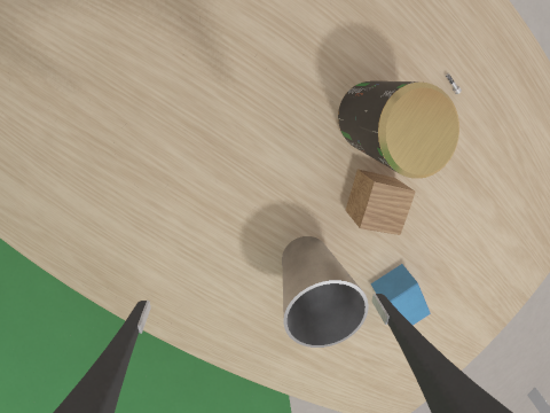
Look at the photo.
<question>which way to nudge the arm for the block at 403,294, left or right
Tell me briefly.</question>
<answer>In this image, the block at 403,294 sits on the gripper's right.</answer>
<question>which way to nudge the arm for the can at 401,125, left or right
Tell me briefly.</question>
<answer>In this image, the can at 401,125 sits on the gripper's right.</answer>
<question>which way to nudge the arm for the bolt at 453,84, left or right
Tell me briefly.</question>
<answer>In this image, the bolt at 453,84 sits on the gripper's right.</answer>
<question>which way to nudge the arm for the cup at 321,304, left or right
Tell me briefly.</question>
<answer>In this image, the cup at 321,304 sits on the gripper's right.</answer>
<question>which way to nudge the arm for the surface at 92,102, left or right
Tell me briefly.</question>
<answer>In this image, the surface at 92,102 sits on the gripper's left.</answer>
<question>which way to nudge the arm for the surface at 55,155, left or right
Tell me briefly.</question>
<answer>In this image, the surface at 55,155 sits on the gripper's left.</answer>
